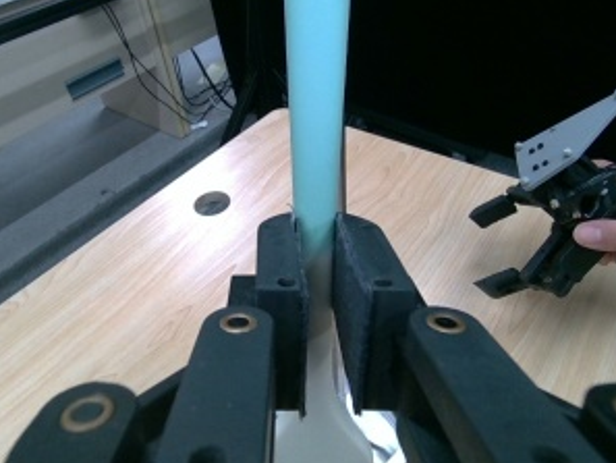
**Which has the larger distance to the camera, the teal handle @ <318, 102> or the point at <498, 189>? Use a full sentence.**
Between the point at <498, 189> and the teal handle @ <318, 102>, the one that lies farther from the camera is the point at <498, 189>.

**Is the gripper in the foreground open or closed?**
The gripper is closed around an object.

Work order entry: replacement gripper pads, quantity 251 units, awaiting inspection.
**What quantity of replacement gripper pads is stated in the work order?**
251 units

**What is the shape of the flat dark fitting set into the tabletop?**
The fitting is round.

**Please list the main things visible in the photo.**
Black grippers, light-blue handle, wooden table, cables, hand

